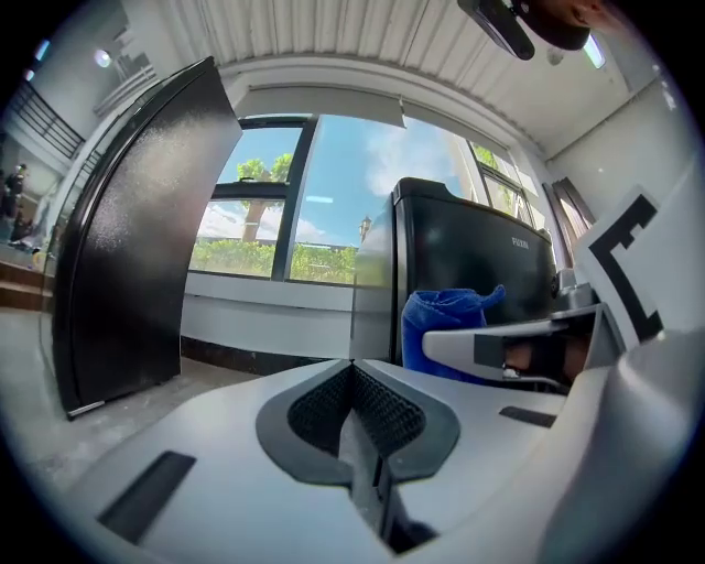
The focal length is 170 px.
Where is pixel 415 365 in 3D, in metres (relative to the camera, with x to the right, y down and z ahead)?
(0.058, 0.078, 0.135)

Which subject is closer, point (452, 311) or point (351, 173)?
point (452, 311)

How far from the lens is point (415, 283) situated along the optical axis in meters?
0.176

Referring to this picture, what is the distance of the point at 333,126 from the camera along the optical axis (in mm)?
1193

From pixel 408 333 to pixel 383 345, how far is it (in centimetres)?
9.2

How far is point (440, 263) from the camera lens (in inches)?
7.07

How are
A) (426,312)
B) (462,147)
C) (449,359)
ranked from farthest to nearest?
(462,147) → (426,312) → (449,359)

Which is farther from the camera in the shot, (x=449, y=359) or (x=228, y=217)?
(x=228, y=217)

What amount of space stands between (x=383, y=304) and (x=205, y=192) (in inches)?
28.96

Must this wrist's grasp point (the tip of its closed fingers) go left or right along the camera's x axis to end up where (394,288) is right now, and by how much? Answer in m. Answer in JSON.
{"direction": "right", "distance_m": 0.047}

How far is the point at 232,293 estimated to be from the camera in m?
0.612

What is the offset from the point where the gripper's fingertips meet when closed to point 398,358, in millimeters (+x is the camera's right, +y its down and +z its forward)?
(48, 41, 72)

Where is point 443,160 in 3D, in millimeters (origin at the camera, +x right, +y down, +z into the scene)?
(941, -1214, 1353)

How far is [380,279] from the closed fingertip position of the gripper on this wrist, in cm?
16.8

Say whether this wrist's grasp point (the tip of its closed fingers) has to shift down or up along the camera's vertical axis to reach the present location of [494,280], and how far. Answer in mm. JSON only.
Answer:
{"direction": "up", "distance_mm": 52}

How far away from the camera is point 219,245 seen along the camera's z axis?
964mm

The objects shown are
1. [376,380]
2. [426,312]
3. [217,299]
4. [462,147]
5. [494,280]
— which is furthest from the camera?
[462,147]

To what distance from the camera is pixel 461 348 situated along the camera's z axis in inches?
3.94

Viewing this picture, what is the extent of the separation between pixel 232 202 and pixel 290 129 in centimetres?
86.3

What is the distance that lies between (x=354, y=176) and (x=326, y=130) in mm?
598

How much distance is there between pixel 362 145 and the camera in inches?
47.26

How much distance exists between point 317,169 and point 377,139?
26.56 inches

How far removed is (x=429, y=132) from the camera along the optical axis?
1.392m

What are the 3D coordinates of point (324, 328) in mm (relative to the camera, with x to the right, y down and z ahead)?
(-107, 201, 655)

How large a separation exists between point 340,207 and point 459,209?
39.19 inches

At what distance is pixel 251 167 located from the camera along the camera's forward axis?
1057mm

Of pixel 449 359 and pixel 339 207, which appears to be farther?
pixel 339 207
